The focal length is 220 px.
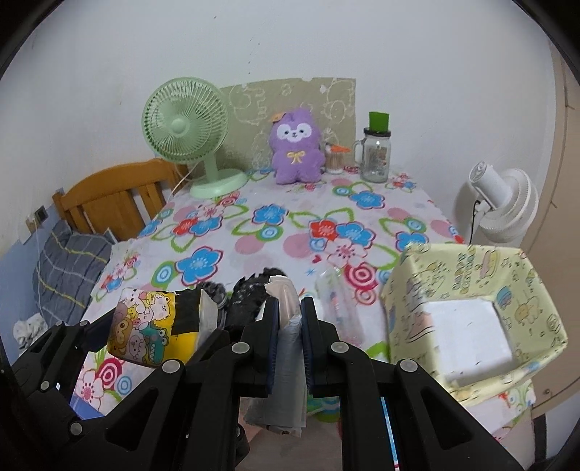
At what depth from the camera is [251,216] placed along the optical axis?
18.01 inches

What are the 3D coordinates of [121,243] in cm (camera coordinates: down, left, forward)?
(-1.8, 58.5, 62.6)

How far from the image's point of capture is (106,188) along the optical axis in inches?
26.90

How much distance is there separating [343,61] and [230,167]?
494 mm

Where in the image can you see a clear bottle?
(337, 301)

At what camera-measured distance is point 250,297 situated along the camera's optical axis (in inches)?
9.46

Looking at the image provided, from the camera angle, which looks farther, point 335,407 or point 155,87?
point 155,87

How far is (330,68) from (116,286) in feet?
2.44

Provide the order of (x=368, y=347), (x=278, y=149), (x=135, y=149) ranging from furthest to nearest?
(x=135, y=149)
(x=278, y=149)
(x=368, y=347)

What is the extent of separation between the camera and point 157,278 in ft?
1.10

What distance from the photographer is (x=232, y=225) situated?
436mm

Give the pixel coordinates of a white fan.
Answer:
(504, 203)

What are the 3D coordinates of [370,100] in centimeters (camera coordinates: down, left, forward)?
(-43.5, -24.1, 51.8)

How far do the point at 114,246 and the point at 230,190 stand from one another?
19.56 inches

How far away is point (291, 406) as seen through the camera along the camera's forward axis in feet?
0.27

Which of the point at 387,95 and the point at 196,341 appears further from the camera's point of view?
the point at 387,95

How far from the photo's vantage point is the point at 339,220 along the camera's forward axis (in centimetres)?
41.9

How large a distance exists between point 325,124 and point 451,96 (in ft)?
1.50

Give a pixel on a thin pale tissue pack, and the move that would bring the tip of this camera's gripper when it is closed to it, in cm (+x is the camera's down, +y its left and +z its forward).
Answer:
(288, 348), offset (1.3, 0.1, -2.7)

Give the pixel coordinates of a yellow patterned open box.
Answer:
(471, 319)

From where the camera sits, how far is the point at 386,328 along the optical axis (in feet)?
0.77
